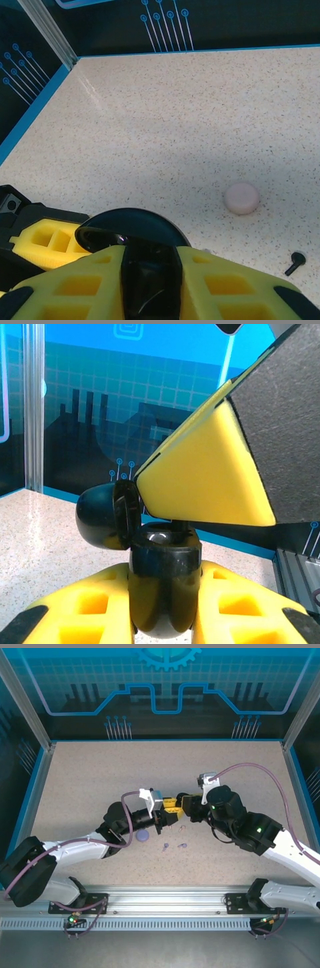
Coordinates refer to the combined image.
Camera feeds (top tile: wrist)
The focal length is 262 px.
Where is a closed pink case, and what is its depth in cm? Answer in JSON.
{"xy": [241, 198], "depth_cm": 38.4}
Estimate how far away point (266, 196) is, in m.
0.39
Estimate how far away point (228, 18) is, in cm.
56.5
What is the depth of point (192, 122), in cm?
51.5
